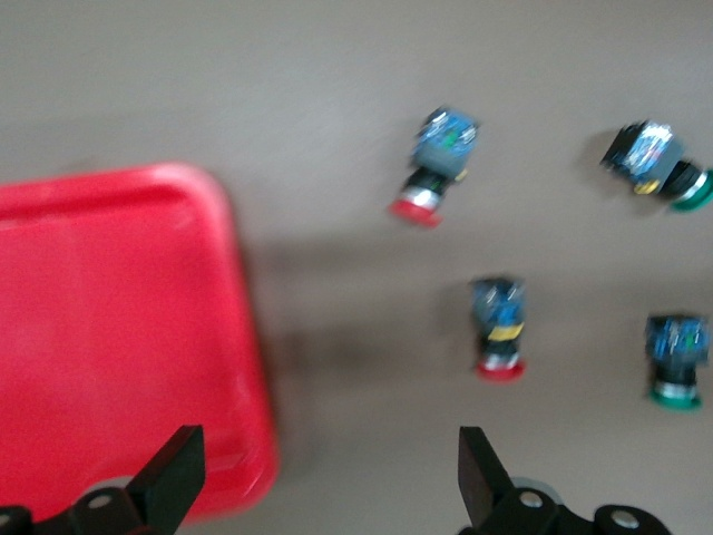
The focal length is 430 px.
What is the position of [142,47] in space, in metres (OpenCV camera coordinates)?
(-0.147, -0.152, 0.289)

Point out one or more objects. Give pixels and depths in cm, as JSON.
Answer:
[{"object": "tray", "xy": [111, 336], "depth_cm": 32.8}]

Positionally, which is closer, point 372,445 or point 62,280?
point 62,280

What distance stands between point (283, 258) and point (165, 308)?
9.7 cm

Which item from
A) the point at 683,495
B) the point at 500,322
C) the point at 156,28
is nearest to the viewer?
the point at 156,28

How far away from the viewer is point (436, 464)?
0.38 metres

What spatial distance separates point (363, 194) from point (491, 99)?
11.8cm

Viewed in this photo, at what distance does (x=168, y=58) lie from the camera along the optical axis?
0.29 m

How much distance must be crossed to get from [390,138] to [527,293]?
0.555 feet

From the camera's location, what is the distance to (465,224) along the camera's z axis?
0.34 meters

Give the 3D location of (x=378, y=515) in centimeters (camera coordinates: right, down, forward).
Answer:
(1.6, 22.0, 38.8)

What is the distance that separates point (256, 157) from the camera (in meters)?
0.31

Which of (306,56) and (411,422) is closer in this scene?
(306,56)

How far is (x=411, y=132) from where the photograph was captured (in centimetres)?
31.8

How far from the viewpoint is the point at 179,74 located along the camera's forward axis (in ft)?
0.97

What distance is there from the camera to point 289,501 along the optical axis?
0.38 metres

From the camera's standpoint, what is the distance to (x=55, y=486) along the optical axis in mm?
346

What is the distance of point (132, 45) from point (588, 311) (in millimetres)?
403
